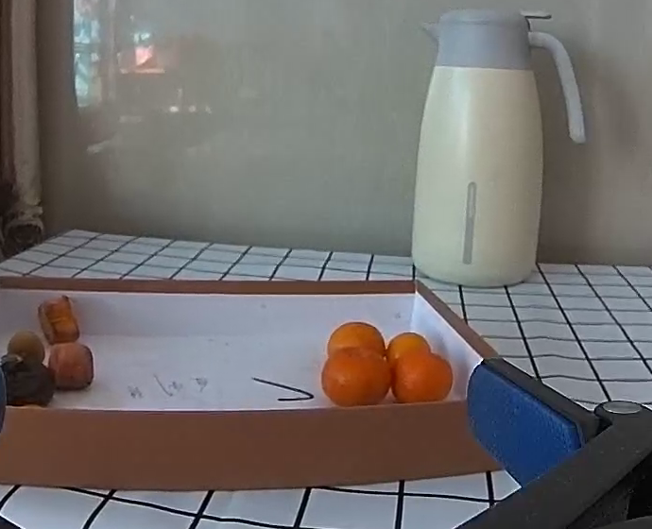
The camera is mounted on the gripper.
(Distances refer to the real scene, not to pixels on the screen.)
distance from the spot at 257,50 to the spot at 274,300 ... 39.4 cm
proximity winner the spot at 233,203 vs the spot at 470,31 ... the spot at 470,31
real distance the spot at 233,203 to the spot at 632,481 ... 79.5 cm
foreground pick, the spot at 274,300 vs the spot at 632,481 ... the spot at 632,481
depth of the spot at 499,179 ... 67.0 cm
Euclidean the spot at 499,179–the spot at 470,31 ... 14.5 cm
